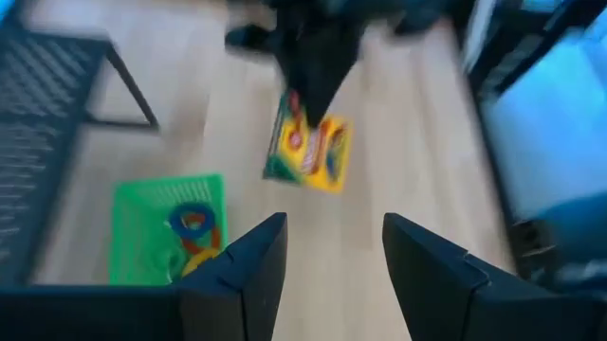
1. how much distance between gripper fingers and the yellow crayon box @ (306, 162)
17 centimeters
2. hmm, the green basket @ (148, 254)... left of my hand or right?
left
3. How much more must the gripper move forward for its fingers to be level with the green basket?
19 centimeters
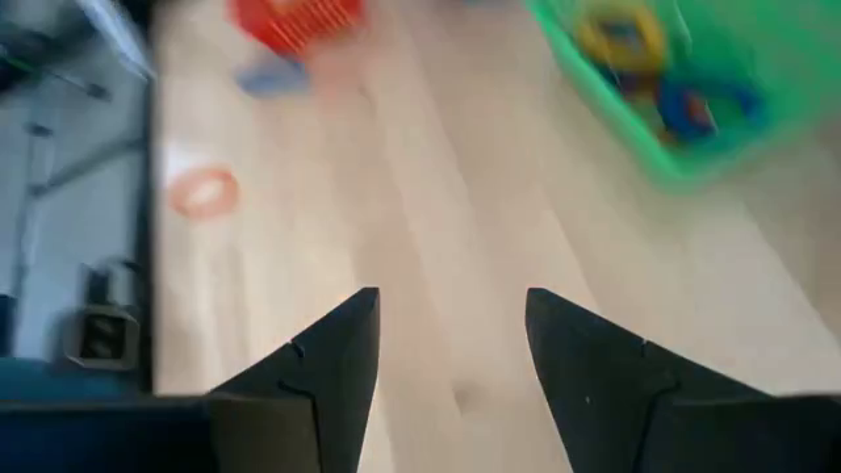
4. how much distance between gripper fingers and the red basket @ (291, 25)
36 centimeters
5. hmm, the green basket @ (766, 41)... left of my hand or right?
right
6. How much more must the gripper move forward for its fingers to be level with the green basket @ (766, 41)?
17 centimeters
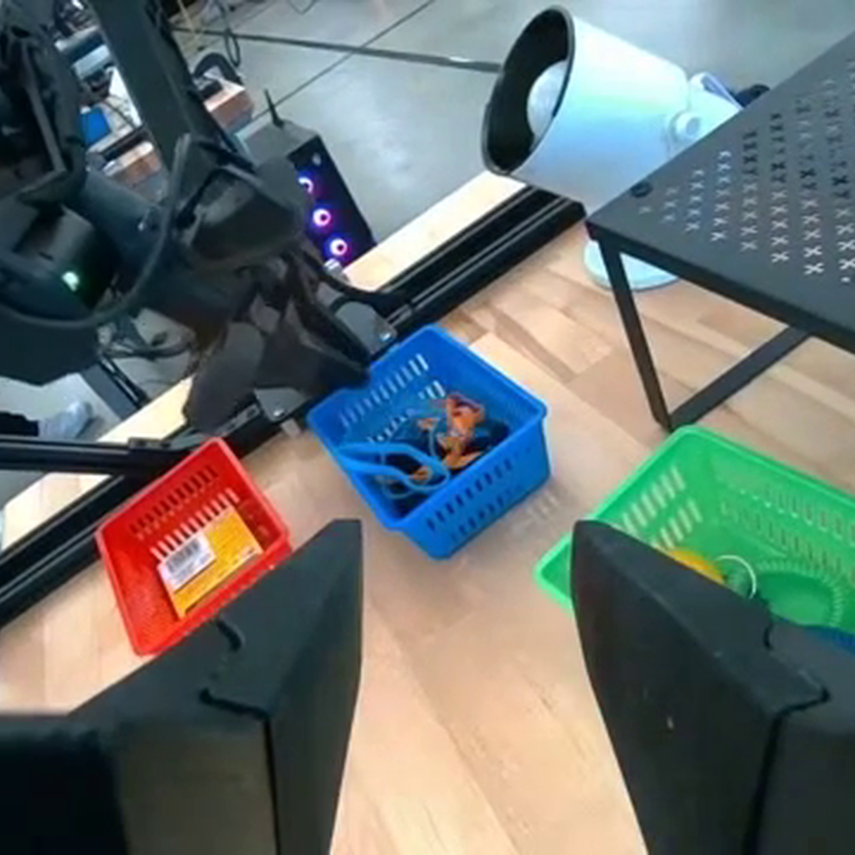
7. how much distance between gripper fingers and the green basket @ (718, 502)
32 centimeters
